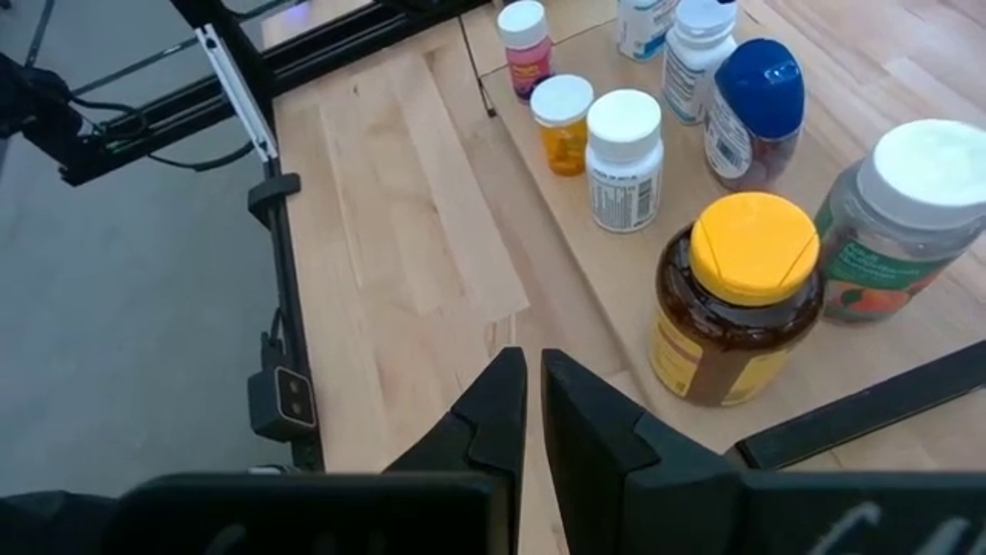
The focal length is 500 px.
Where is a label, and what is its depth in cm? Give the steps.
Pixel: (727, 136)
Opposite edges: (722, 96), (732, 178)
Span in pixels = sqrt((732 - 722)**2 + (178 - 96)**2) = 83 px
Real span ~ 5.7 cm
Distance from the camera = focal length * real span / span in pixels = 500 * 5.7 / 83 = 34.3 cm
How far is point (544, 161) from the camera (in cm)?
41.9
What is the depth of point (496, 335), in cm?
40.4
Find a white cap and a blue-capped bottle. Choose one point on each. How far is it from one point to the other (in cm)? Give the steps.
White cap: pixel (624, 113), depth ~ 30.0 cm
Blue-capped bottle: pixel (755, 117), depth ~ 30.0 cm
Gap in the image plane ~ 7.9 cm
Depth gap = 30.0 - 30.0 = 0.0 cm
Distance = sqrt(gap in the image plane**2 + depth gap**2) = sqrt(7.9**2 + 0.0**2) = 7.9 cm
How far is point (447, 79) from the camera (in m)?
0.567
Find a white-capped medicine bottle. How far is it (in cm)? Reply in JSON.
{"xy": [624, 148], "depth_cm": 29.4}
